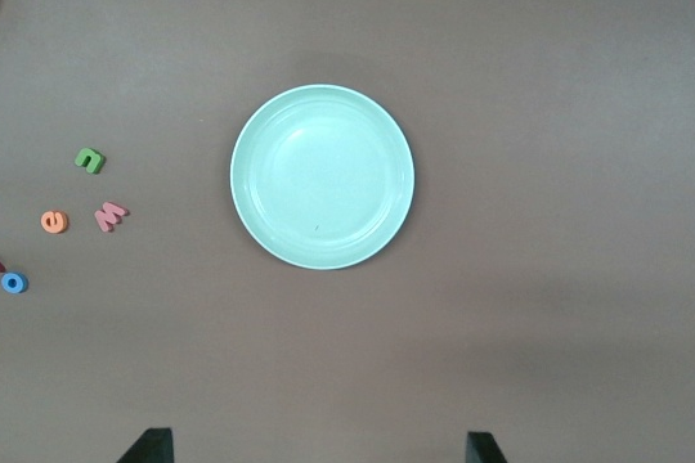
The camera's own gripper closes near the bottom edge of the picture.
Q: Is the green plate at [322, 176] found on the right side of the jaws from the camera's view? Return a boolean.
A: False
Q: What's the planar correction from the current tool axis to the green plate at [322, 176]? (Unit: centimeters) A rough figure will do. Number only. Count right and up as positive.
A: [-2, 11]
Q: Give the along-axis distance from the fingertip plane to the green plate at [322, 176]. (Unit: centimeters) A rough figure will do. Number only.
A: 41
